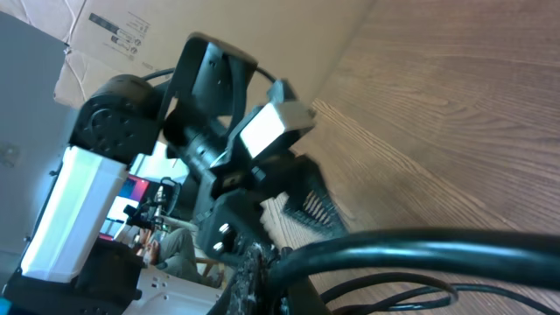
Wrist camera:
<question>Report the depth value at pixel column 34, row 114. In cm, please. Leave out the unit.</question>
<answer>329.0</answer>
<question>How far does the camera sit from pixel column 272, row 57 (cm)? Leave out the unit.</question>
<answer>87.6</answer>
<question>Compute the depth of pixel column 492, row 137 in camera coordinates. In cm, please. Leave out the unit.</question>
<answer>42.4</answer>
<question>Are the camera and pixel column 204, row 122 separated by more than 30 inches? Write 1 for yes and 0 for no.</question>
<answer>0</answer>
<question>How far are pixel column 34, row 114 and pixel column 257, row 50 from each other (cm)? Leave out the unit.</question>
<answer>370.5</answer>
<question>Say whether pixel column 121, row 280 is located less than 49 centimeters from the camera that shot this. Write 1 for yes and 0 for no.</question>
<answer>1</answer>
